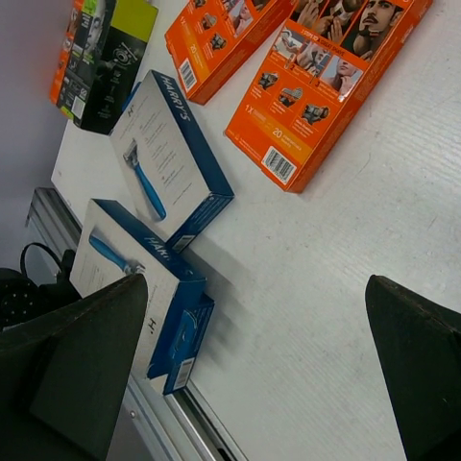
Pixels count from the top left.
What's the along-axis gap between the gripper tips and the blue razor @ (131, 157)?
Options: 155 mm | 275 mm | 486 mm
275 mm
Exercise: find the lateral displacement from the fingertips to the blue razor @ (131, 157).
Options: 147 mm to the right | 147 mm to the left
147 mm to the left
Where does the orange pack @ (333, 48) sit laterally compared with the fingertips?
Options: 62 mm to the left | 62 mm to the right
62 mm to the right
How far is it, along the gripper's heading, from the fingertips to the orange pack @ (333, 48)?
Options: 99 mm | 447 mm | 948 mm | 211 mm
211 mm
